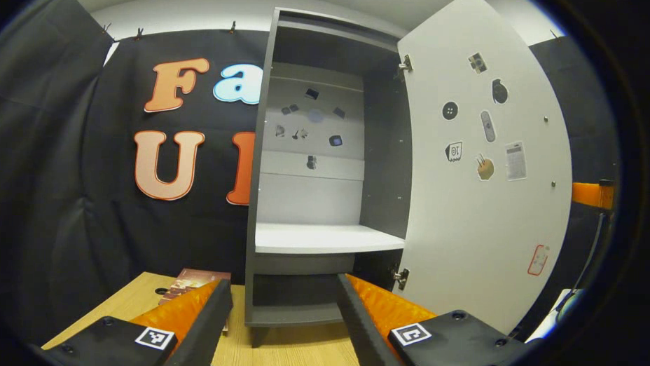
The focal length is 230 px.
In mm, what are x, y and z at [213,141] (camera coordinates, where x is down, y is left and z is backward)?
(-88, 200, -365)

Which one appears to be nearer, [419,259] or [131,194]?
[419,259]

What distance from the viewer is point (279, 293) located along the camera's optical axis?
0.253 m

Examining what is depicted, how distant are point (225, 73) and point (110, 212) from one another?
0.434 meters

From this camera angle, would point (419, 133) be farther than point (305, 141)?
No

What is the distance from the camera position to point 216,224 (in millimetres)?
357

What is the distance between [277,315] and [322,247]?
0.344 feet

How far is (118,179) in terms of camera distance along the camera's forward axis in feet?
1.036

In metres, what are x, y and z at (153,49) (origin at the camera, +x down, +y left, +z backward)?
(-0.387, 0.403, -0.335)

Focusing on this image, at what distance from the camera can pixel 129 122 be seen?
32.2 cm

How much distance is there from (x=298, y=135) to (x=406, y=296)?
0.288m

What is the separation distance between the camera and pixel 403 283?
0.215 meters

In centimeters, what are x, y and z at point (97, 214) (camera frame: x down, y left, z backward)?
(8.7, 48.8, -29.2)

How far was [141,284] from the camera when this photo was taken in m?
0.264

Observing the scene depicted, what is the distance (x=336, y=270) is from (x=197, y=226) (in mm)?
260

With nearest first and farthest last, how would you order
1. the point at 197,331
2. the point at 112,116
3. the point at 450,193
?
1. the point at 197,331
2. the point at 450,193
3. the point at 112,116

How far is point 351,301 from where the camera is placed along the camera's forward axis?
0.109 metres

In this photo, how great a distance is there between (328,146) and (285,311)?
0.269 metres

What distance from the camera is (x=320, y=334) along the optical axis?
0.785 feet

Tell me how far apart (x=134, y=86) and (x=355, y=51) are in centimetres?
47.9

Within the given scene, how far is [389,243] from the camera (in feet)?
0.733

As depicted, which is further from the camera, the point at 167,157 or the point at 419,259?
the point at 167,157

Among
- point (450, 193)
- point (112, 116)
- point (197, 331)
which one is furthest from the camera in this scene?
point (112, 116)
